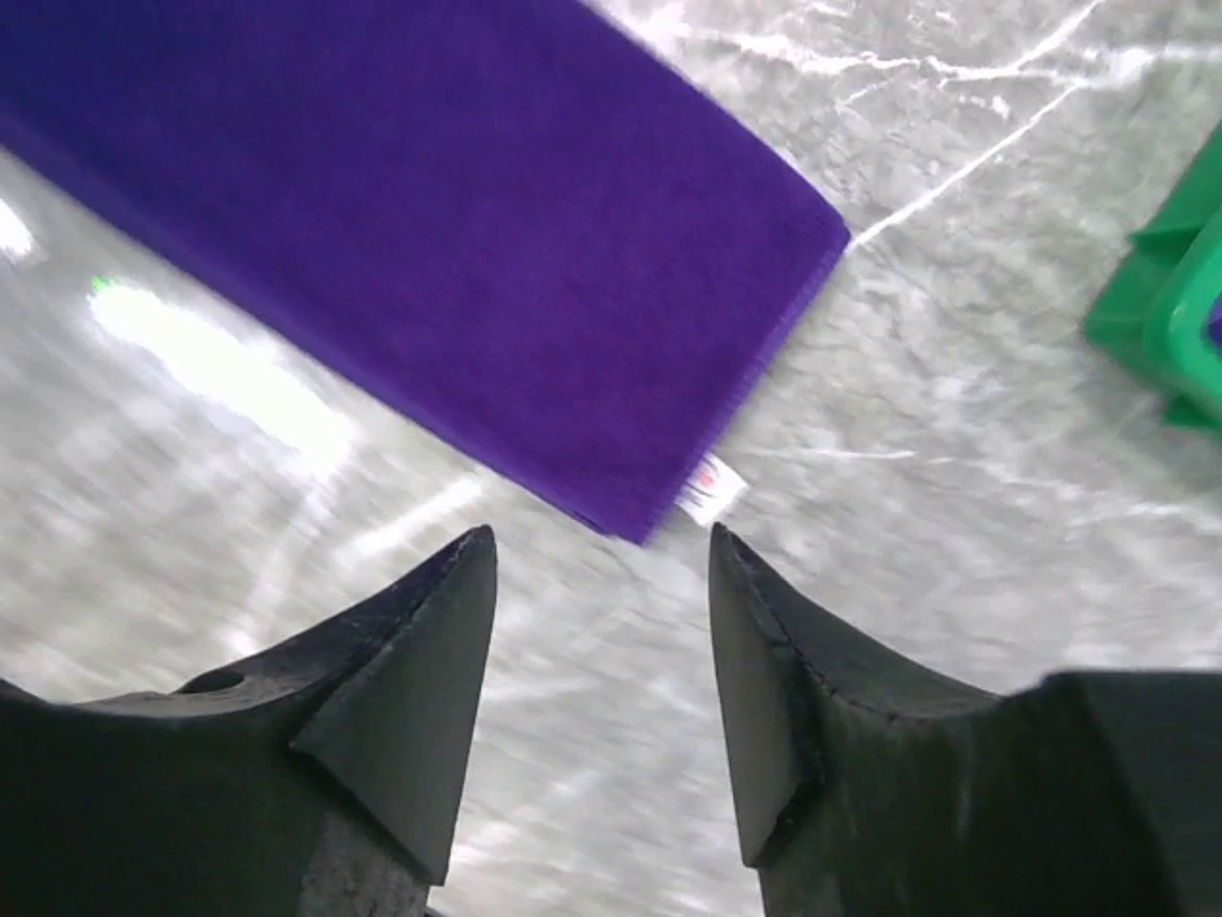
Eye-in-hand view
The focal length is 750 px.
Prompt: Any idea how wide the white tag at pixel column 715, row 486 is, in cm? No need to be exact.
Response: 2

